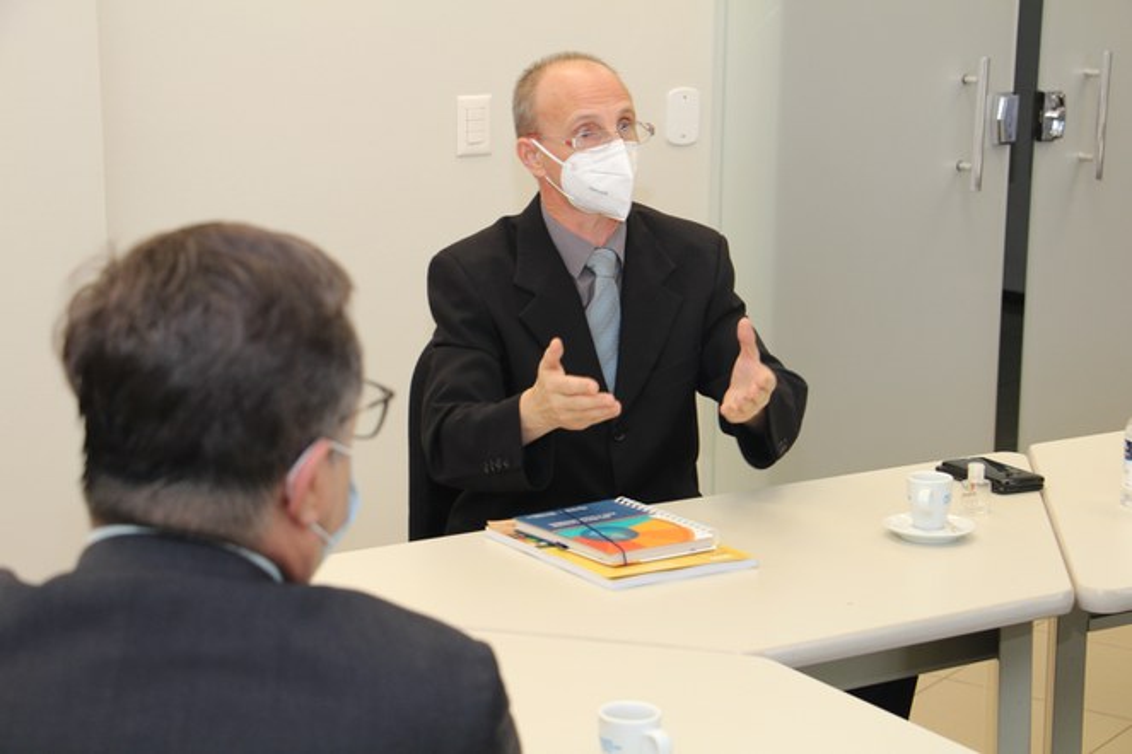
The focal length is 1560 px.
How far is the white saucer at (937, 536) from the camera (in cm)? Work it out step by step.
Opposite edges: (884, 527), (974, 529)
Real size across the view ≈ 13.4 cm
Apparent size = √((974 - 884)² + (529 - 527)²) = 90 px
Depth = focal length · real size / apparent size = 1560 · 13.4 / 90 = 232.3 cm
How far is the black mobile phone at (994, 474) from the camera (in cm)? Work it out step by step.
Opposite edges: (943, 461), (1039, 491)
Real size across the view ≈ 16.6 cm
Apparent size = √((1039 - 943)² + (491 - 461)²) = 101 px
Depth = focal length · real size / apparent size = 1560 · 16.6 / 101 = 256.4 cm
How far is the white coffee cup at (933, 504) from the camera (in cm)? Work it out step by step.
Opposite edges: (930, 470), (930, 531)
Real size across the view ≈ 9.0 cm
Apparent size = 531 - 470 = 61 px
Depth = focal length · real size / apparent size = 1560 · 9.0 / 61 = 230.2 cm
